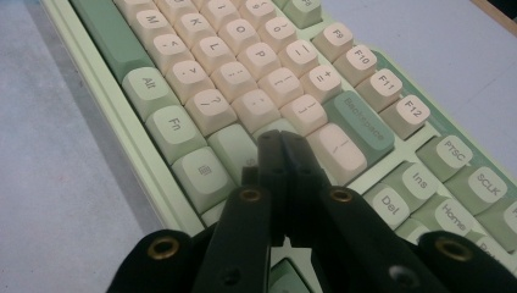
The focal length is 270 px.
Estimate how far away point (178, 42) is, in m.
0.13
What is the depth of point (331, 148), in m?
0.12
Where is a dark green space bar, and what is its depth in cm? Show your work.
Position in the image: (124, 54)
Endpoints: (95, 43), (126, 24)
Size in the image = sqrt((126 - 95)^2 + (43 - 24)^2) = 36 px
Actual size ≈ 1.7 cm
Distance from the camera = focal length * actual size / size in the image = 270 * 1.7 / 36 = 12.8 cm
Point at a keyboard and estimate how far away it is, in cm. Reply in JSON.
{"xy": [209, 72], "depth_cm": 12.8}
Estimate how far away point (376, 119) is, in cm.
12.5
